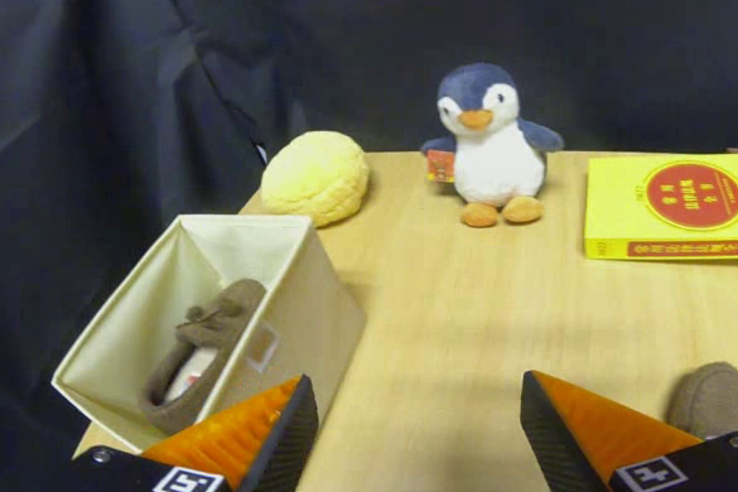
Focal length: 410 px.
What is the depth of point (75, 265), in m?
0.631
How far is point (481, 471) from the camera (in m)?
0.283
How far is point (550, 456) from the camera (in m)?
0.099
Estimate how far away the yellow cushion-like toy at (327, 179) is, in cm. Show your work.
Actual span ≈ 14.5 cm
Edges: (269, 162), (366, 190)
Span in pixels = √((366 - 269)² + (190 - 162)²) = 101 px
Distance = focal length × actual span / span in pixels = 410 × 14.5 / 101 = 58.9 cm
